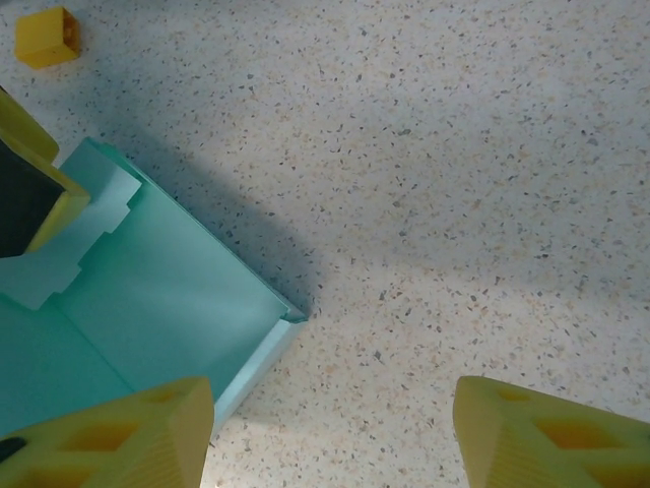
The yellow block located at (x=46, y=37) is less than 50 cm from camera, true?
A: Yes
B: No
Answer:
A: Yes
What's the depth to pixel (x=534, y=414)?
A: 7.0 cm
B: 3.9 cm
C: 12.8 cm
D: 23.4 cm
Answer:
A: 7.0 cm
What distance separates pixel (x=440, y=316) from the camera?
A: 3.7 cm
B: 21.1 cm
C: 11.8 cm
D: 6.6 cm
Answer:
B: 21.1 cm
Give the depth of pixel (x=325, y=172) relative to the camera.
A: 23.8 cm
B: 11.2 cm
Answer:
A: 23.8 cm
